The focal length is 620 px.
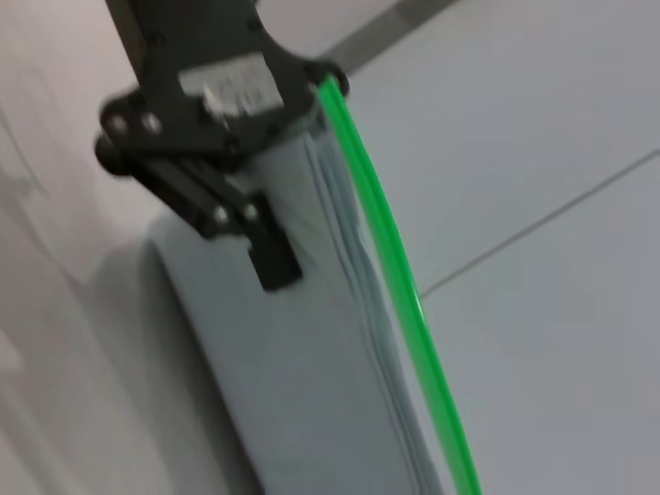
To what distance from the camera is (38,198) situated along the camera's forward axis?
0.244 meters

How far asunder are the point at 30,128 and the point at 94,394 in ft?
0.391

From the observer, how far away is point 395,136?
2.753 ft

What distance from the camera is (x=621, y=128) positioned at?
68.2 cm

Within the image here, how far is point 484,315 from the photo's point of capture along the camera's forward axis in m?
0.664

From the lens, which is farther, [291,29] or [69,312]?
[291,29]

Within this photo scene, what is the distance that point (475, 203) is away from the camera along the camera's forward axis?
0.736 m

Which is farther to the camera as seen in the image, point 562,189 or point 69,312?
point 562,189

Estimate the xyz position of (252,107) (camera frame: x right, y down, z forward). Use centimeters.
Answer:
(-2.5, -4.2, 18.6)

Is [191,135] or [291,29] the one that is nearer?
[191,135]

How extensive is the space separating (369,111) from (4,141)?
682mm

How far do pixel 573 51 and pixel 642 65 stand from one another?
91 millimetres

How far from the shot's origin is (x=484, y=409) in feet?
2.048

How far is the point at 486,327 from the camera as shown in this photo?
65.8 centimetres

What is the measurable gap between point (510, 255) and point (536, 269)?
33mm

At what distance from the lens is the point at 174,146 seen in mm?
175

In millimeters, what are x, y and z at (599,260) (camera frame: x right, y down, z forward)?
(265, 12, 636)
